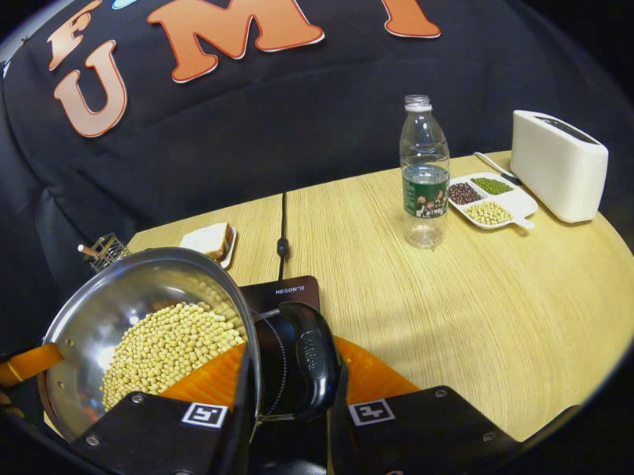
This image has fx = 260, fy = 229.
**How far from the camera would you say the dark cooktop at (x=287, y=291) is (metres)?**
Approx. 0.273 m.

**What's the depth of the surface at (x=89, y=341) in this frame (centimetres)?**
Approx. 16.5 cm.

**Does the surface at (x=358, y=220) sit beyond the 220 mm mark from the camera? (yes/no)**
Yes.

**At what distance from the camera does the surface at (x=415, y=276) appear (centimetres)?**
Approx. 30.7 cm.

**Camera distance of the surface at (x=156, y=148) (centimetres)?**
Approx. 53.3 cm.

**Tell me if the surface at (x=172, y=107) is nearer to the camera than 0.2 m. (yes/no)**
No.

